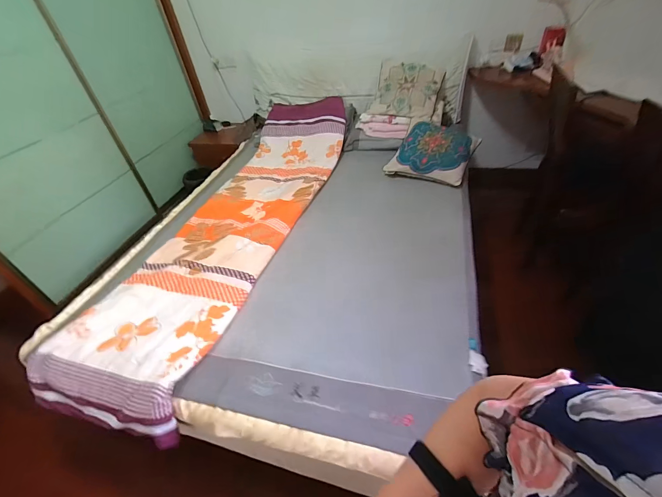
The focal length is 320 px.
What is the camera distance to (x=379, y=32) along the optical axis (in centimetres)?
187.9

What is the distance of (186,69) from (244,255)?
5.988ft

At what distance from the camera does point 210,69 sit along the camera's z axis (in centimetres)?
230.6

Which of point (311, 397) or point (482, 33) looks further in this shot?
point (482, 33)

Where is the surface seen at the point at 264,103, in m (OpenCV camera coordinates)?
(-0.468, -1.021, 2.274)

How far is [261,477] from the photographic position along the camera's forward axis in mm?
1211

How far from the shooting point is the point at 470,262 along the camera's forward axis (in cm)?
117.5

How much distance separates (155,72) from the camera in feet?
7.31

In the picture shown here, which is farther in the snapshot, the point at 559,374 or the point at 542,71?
the point at 542,71

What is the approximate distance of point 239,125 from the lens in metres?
2.35

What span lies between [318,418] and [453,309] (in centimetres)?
53.1

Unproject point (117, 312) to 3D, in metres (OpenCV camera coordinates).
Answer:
(-0.767, 0.228, 1.156)

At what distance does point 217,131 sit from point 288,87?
663 millimetres

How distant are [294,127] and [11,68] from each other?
137.8 centimetres

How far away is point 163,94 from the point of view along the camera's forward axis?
7.570 feet

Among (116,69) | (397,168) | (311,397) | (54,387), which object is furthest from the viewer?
(116,69)

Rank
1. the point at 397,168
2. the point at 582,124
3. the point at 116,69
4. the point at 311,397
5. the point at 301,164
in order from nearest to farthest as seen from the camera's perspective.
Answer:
the point at 311,397 < the point at 582,124 < the point at 397,168 < the point at 301,164 < the point at 116,69

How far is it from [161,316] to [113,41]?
1.97m

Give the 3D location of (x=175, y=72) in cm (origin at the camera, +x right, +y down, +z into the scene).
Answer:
(-110.8, -124.8, 228.9)

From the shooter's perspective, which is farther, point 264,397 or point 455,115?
point 455,115

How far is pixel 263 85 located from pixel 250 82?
0.319ft

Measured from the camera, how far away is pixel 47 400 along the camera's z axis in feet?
3.29

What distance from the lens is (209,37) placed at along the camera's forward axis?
218.1cm
